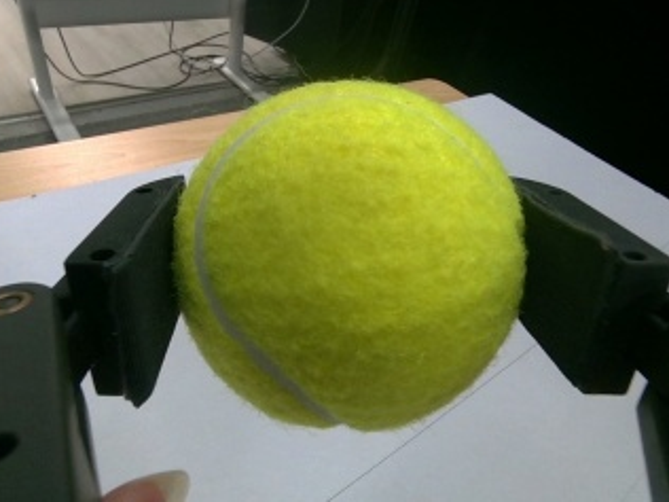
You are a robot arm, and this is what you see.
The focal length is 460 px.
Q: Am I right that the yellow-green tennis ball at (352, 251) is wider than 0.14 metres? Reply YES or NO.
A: NO.
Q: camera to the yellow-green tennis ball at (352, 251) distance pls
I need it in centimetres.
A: 7.6 centimetres.
